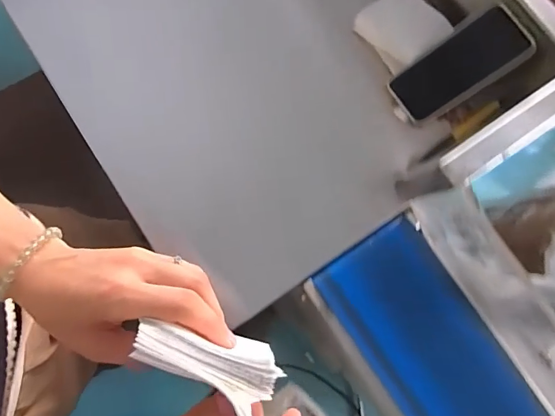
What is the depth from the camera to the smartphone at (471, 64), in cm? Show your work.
Edge pixels: (398, 106), (523, 27)
True size across the line of sight ≈ 18.3 cm
Size in the image = √((523 - 398)² + (106 - 27)²) = 148 px
Focal length ≈ 410 px
Distance = focal length · true size / size in the image = 410 · 18.3 / 148 = 50.7 cm
